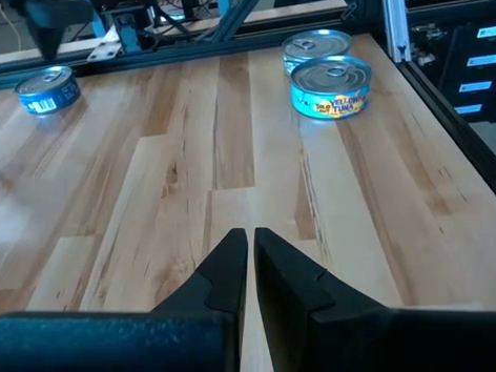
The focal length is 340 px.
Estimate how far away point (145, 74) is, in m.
0.530
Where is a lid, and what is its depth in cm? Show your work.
Location: (337, 74)
Opposite edges: (291, 77), (370, 72)
Apparent span = sqrt((370 - 291)**2 + (77 - 72)**2) = 79 px
True span ~ 8.2 cm
Distance = focal length * true span / apparent span = 340 * 8.2 / 79 = 35.3 cm
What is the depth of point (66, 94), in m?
0.487
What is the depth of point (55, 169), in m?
0.381
